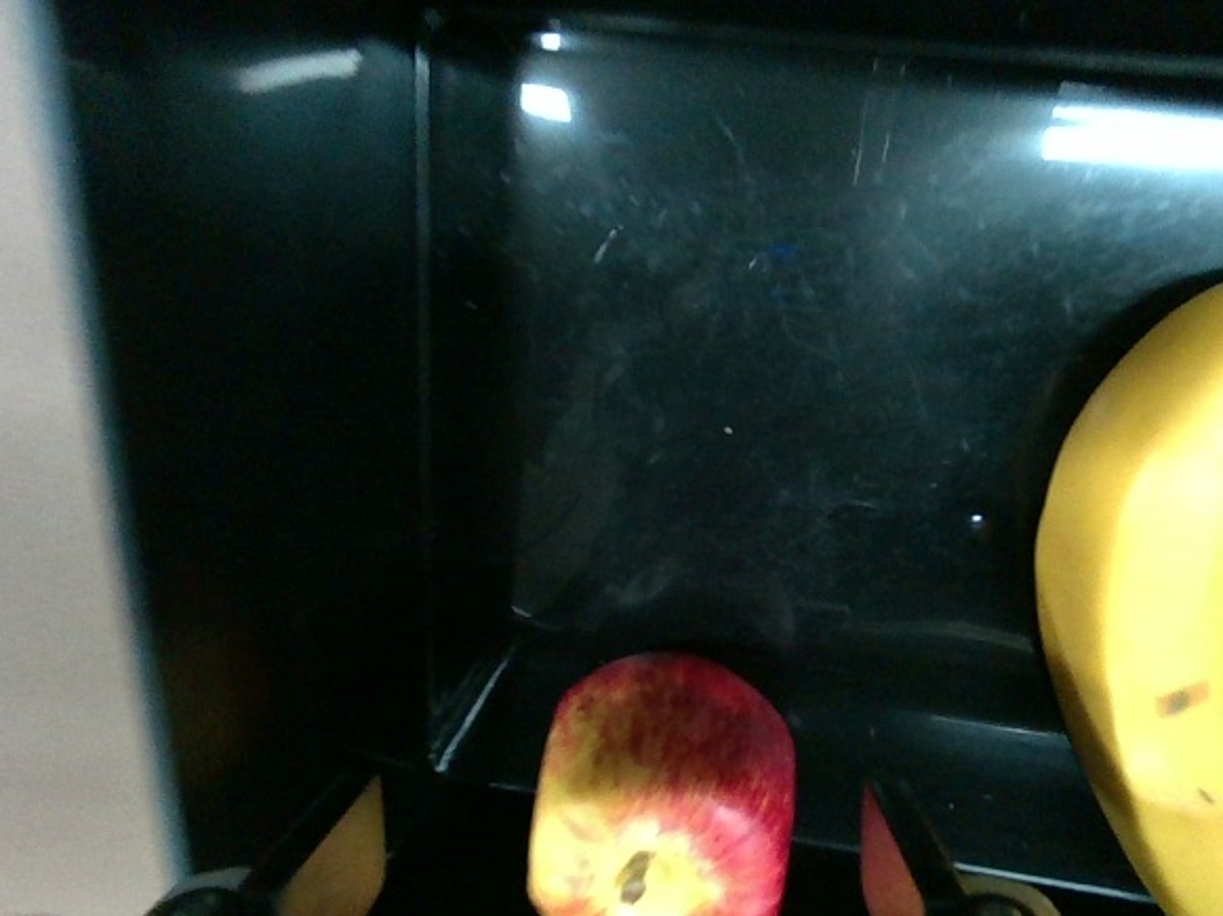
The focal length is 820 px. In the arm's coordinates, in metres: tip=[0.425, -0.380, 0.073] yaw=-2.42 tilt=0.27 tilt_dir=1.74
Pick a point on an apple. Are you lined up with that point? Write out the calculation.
Apple: at (664, 788)
Spot straight below the gripper: (641, 759)
Offset right in the image ≈ 0.005 m
Offset up in the image ≈ -0.005 m
Image right, in the arm's axes = (cos(yaw), sin(yaw)) = (cos(-2.42), sin(-2.42)) = (-0.751, -0.661)
Image up, in the arm's axes = (-sin(yaw), cos(yaw)) = (0.661, -0.751)
Move = offset right · image right + offset up · image up = 0.005 · (-0.751, -0.661) + (-0.005) · (0.661, -0.751) = (-0.007, 0.000) m
New position = tip + move = (0.425, -0.380) + (-0.007, 0.000) = (0.418, -0.380) m
Distance to move = √((-0.007)² + 0.000²) = 0.007 m
Lined up (within 0.02 m)? 0.007 < 0.02, so yes
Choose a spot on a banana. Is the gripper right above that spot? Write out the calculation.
Banana: at (1175, 462)
Spot straight below the gripper: (641, 759)
Offset right in the image ≈ 0.109 m
Offset up in the image ≈ 0.066 m
Image right, in the arm's axes = (cos(yaw), sin(yaw)) = (cos(-2.42), sin(-2.42)) = (-0.751, -0.661)
Image up, in the arm's axes = (-sin(yaw), cos(yaw)) = (0.661, -0.751)
Move = offset right · image right + offset up · image up = 0.109 · (-0.751, -0.661) + 0.066 · (0.661, -0.751) = (-0.038, -0.122) m
New position = tip + move = (0.425, -0.380) + (-0.038, -0.122) = (0.387, -0.502) m
Distance to move = √((-0.038)² + (-0.122)²) = 0.128 m
Lined up (within 0.02 m)? 0.128 ≥ 0.02, so no
